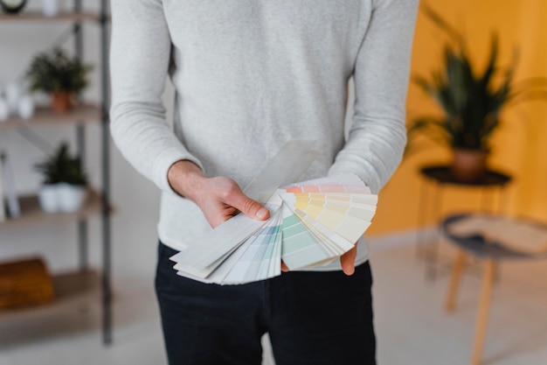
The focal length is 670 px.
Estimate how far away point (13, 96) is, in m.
2.37
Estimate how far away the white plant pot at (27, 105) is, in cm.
234.8
